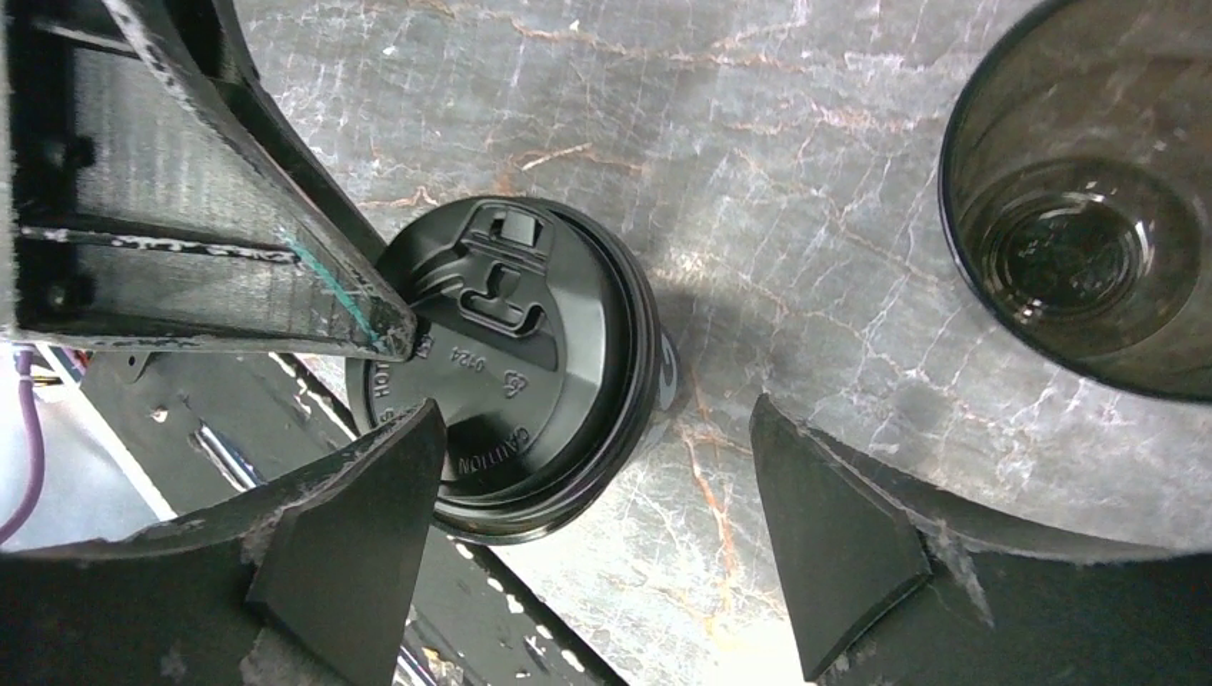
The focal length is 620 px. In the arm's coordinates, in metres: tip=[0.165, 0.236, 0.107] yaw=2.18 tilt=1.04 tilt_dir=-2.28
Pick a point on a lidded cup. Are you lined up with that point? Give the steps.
Lidded cup: pixel (499, 365)
Going straight down, the gripper lands at: (596, 414)
Offset right in the image: about -0.026 m
Offset up in the image: about 0.012 m
Image right, in the arm's axes = (cos(yaw), sin(yaw)) = (cos(2.18), sin(2.18)) = (-0.572, 0.820)
Image up, in the arm's axes = (-sin(yaw), cos(yaw)) = (-0.820, -0.572)
Move = offset right * image right + offset up * image up = -0.026 * (-0.572, 0.820) + 0.012 * (-0.820, -0.572) = (0.005, -0.028) m
New position = tip + move = (0.165, 0.236) + (0.005, -0.028) = (0.170, 0.208) m
Length of the move = sqrt(0.005^2 + (-0.028)^2) = 0.028 m
Lined up (within 0.02 m)? 0.028 >= 0.02, so no
